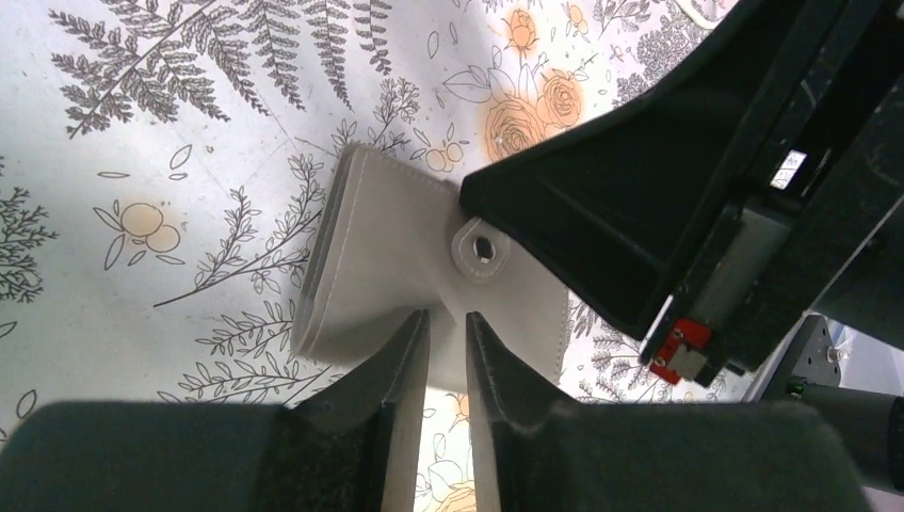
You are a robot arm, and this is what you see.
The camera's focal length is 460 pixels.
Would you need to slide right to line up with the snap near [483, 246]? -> yes
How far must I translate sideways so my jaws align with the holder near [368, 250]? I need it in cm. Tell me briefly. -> From here, 2.6 cm to the left.
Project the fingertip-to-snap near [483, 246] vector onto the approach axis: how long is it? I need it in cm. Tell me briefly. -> About 3.9 cm along the axis.
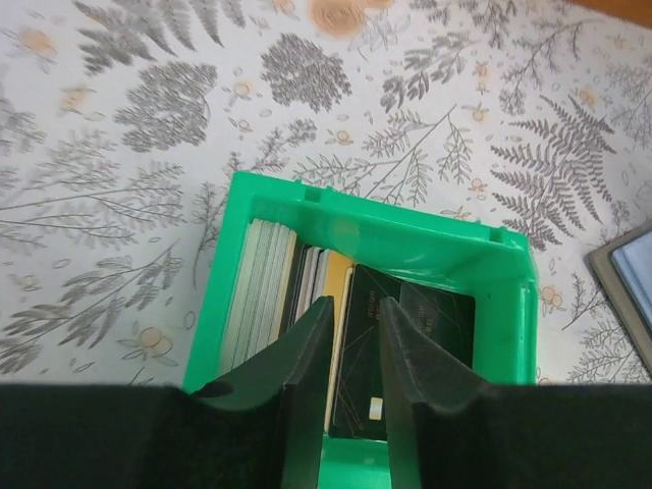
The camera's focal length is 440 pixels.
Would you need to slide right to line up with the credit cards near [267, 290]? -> no
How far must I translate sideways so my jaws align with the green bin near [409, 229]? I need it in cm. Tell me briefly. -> From here, 2.3 cm to the right.
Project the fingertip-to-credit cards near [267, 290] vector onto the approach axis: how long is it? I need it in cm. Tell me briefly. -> About 3.3 cm along the axis.
